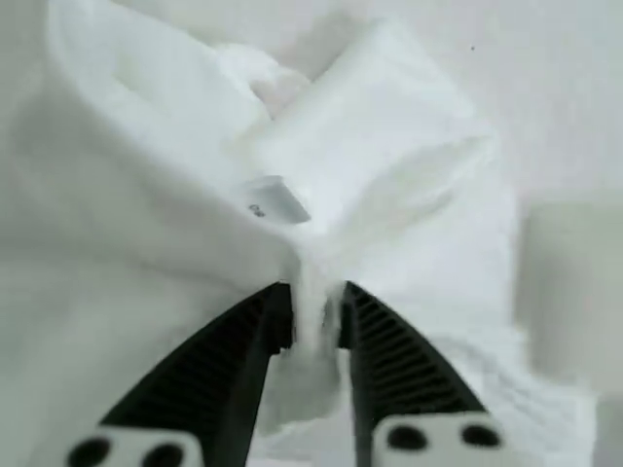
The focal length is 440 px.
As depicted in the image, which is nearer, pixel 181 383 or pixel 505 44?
pixel 181 383

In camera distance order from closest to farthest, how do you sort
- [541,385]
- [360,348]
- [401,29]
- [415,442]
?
[415,442] → [360,348] → [401,29] → [541,385]

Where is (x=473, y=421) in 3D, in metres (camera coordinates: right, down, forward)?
(0.028, 0.033, 0.076)

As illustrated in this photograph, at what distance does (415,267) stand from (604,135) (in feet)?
0.27

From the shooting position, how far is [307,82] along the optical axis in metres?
0.15

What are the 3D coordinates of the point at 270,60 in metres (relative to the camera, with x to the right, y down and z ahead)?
(-0.014, -0.057, 0.146)

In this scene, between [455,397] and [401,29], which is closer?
[455,397]

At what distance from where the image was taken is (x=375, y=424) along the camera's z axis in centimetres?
7.7

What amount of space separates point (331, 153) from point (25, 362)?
142 mm

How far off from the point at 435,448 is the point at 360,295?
53mm

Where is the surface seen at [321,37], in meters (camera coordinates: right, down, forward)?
(0.004, -0.065, 0.146)

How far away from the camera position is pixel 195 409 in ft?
0.27

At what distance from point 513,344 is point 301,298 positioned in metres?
0.09

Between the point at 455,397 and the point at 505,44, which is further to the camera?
the point at 505,44

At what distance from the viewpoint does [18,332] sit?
0.546ft

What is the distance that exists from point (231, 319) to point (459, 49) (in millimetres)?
115

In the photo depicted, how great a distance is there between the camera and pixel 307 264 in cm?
14.2

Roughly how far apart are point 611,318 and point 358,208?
11.4cm

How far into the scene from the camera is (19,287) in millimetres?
160

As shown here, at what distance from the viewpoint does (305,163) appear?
5.58 inches

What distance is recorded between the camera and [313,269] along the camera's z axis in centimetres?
14.2

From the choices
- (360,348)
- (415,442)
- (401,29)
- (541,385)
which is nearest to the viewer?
(415,442)

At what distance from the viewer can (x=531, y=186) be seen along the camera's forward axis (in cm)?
16.1
